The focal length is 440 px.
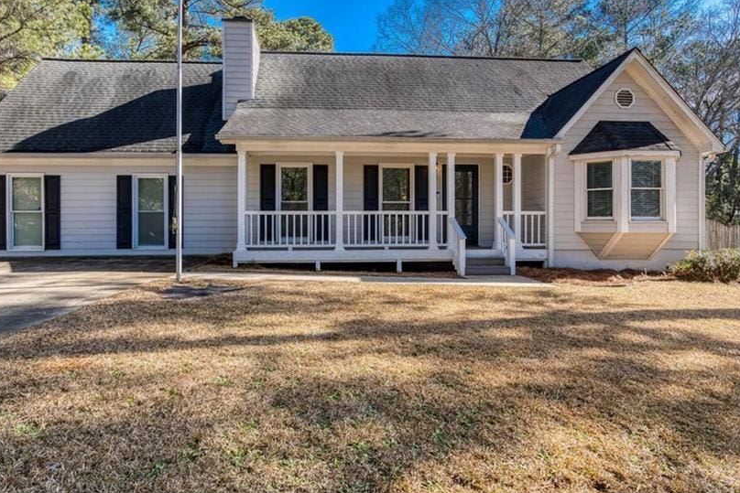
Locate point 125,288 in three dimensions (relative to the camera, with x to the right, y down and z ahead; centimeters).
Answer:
(-391, 66, 683)

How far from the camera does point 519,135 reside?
10.7 m

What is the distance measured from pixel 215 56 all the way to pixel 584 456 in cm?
2308

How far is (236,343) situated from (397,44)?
2577cm

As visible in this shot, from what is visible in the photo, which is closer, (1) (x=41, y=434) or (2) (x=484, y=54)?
(1) (x=41, y=434)

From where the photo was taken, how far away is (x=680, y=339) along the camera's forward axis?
17.3 feet

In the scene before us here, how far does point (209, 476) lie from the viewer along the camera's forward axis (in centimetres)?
229

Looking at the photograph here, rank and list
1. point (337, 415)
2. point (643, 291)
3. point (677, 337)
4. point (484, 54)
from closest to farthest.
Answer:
point (337, 415)
point (677, 337)
point (643, 291)
point (484, 54)

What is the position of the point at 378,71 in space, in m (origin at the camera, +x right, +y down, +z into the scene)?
(0.24, -5.38, 13.46)

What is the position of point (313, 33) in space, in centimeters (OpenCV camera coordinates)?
(-333, -1249, 2528)

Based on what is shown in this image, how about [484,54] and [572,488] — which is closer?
[572,488]

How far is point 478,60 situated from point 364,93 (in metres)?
4.46

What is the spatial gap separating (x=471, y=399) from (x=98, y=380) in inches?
113

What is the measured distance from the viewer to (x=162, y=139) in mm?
11364

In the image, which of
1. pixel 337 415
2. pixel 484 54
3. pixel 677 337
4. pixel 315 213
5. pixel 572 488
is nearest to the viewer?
pixel 572 488

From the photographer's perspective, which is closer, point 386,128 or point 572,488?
point 572,488

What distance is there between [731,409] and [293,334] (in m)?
3.75

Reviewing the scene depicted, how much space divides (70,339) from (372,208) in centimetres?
838

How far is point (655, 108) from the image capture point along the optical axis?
35.2ft

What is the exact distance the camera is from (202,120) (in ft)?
39.5

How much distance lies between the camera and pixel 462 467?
2.52 meters

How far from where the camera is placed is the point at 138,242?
11.5 meters

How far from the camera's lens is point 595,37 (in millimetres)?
23484
